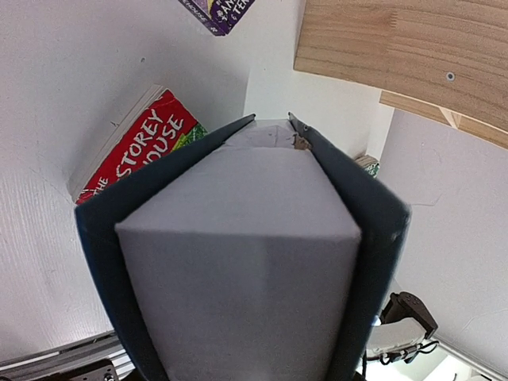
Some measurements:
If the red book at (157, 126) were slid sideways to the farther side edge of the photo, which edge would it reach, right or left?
Right.

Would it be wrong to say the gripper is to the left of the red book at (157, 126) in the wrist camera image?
Yes.

